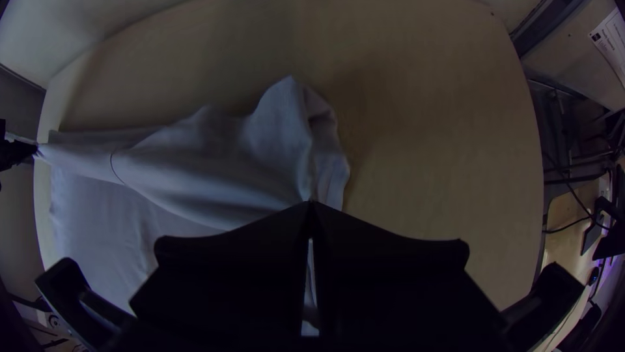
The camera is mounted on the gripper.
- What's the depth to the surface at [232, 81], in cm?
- I'd say 22.3 cm.
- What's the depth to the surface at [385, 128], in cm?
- I'd say 20.4 cm.
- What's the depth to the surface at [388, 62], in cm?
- I'd say 21.6 cm.
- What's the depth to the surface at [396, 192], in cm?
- I'd say 19.4 cm.
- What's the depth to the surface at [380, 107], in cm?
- I'd say 20.8 cm.
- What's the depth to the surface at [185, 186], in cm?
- I'd say 16.9 cm.
